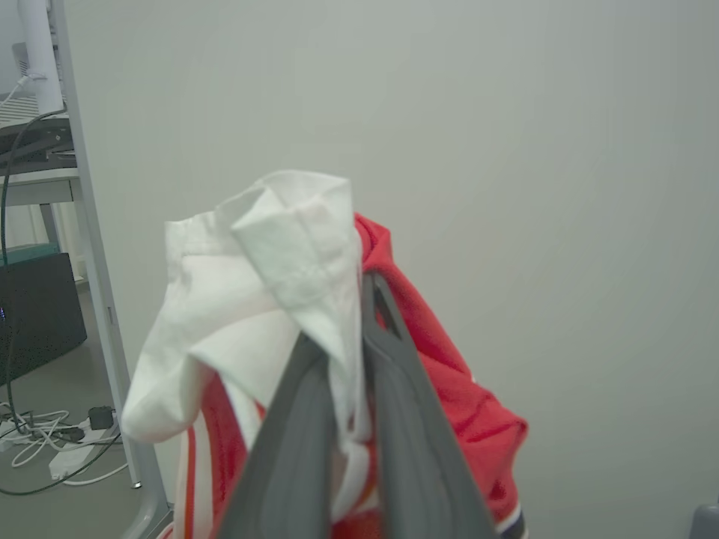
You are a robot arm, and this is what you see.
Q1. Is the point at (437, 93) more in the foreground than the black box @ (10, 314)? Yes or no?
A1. yes

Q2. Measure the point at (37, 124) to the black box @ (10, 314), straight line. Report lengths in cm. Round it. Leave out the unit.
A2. 103

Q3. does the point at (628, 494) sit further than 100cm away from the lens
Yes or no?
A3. no

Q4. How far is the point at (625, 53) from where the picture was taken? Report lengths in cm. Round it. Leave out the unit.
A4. 39

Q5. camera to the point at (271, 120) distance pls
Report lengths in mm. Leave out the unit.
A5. 516

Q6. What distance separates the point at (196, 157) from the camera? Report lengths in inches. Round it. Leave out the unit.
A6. 22

